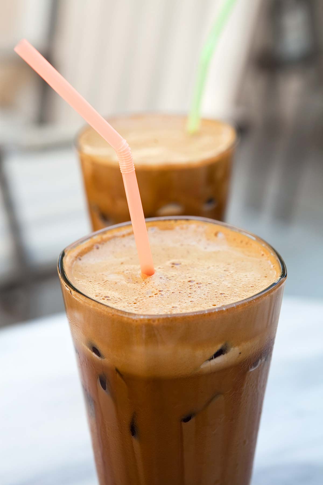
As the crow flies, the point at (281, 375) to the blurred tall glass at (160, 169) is 12.0 centimetres.
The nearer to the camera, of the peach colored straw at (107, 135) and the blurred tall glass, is the peach colored straw.
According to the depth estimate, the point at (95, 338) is 29.3 centimetres from the camera.
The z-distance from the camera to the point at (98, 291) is 30.3 centimetres.
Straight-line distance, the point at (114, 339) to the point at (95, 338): 0.9 centimetres.
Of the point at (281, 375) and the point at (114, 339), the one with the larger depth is the point at (281, 375).
